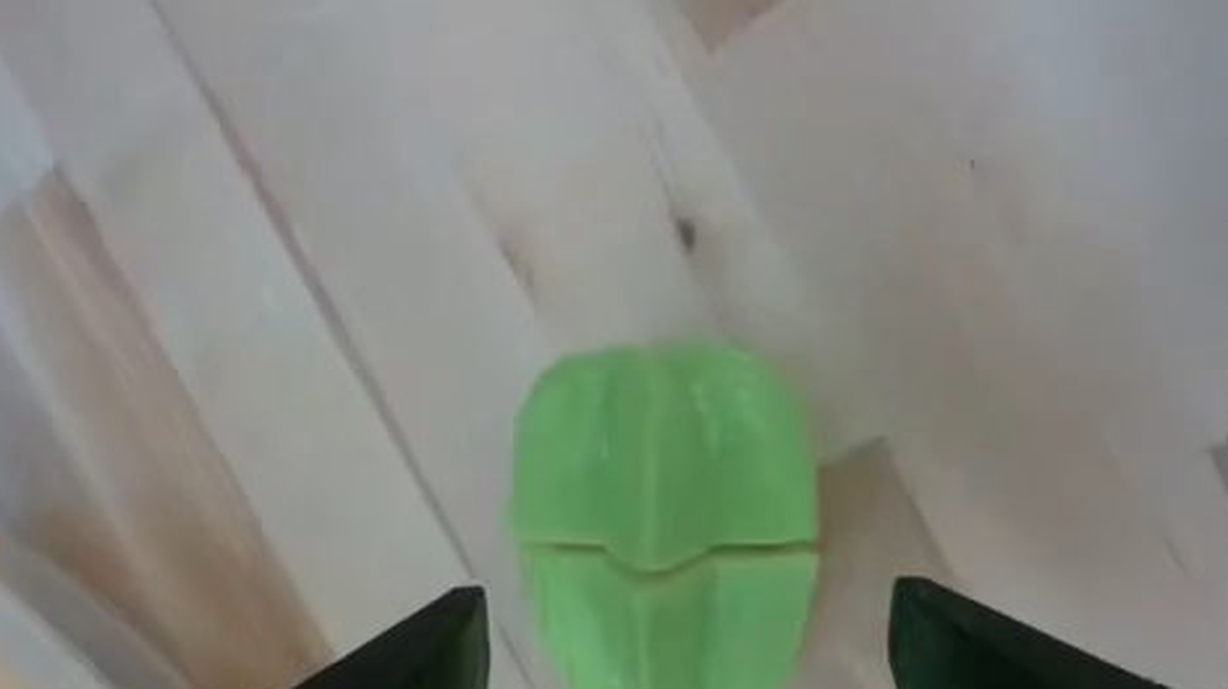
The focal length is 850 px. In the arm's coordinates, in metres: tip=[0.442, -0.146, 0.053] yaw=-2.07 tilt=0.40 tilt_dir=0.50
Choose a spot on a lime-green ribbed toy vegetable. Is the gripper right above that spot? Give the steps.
Lime-green ribbed toy vegetable: at (663, 506)
Spot straight below the gripper: (727, 570)
Gap right in the image ≈ -0.009 m
Gap up in the image ≈ 0.010 m
Image right, in the arm's axes = (cos(yaw), sin(yaw)) = (cos(-2.07), sin(-2.07)) = (-0.479, -0.878)
Image up, in the arm's axes = (-sin(yaw), cos(yaw)) = (0.878, -0.479)
Move = gap right × image right + gap up × image up = -0.009 × (-0.479, -0.878) + 0.010 × (0.878, -0.479) = (0.013, 0.003) m
Goal = tip + move = (0.442, -0.146) + (0.013, 0.003) = (0.455, -0.143) m
Length of the move = √(0.013² + 0.003²) = 0.013 m
Lined up (within 0.02 m)? 0.013 < 0.02, so yes
